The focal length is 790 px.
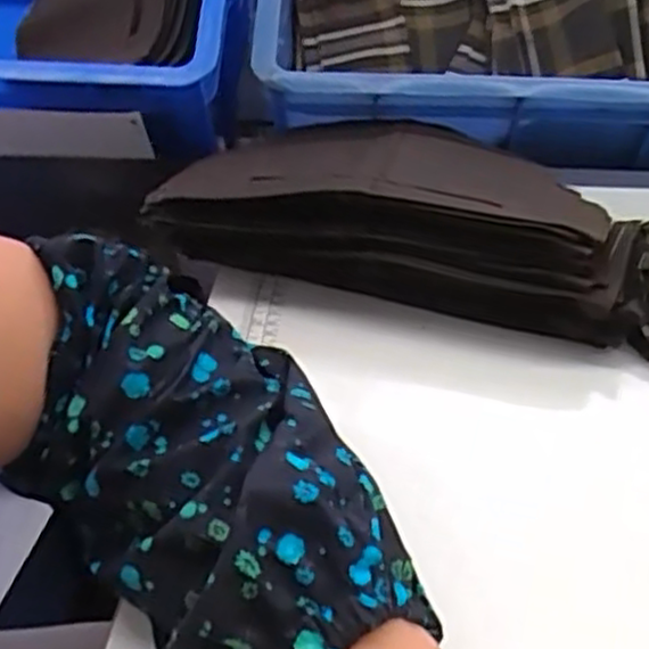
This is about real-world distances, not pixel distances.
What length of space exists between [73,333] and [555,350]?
26.9 centimetres

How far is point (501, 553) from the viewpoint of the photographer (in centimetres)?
47.1

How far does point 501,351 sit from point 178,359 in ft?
0.692

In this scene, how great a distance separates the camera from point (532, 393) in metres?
0.438

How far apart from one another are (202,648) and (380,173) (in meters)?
0.406

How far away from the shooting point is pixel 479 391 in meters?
0.443

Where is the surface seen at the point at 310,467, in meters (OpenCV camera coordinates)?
(-0.005, 0.051, 0.280)

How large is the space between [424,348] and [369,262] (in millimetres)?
61

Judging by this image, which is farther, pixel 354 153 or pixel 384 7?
pixel 384 7

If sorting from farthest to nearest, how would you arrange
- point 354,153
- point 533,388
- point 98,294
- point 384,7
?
point 384,7, point 354,153, point 533,388, point 98,294

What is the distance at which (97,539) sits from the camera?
346mm

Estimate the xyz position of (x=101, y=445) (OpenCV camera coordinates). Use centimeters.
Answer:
(-8.8, 4.8, 32.3)

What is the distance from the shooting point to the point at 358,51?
65.9 centimetres

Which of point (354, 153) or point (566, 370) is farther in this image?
point (354, 153)

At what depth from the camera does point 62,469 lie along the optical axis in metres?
0.336

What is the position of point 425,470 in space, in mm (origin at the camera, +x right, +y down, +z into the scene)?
(61, 88, 469)

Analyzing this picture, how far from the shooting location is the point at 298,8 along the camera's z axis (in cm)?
69.3

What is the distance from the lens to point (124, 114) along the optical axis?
1.965ft

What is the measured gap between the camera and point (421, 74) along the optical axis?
586 mm

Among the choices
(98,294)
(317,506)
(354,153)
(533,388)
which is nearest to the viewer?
(317,506)

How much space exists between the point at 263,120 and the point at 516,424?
479 millimetres

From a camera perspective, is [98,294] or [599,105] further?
[599,105]

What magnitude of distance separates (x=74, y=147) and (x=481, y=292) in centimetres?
36.7
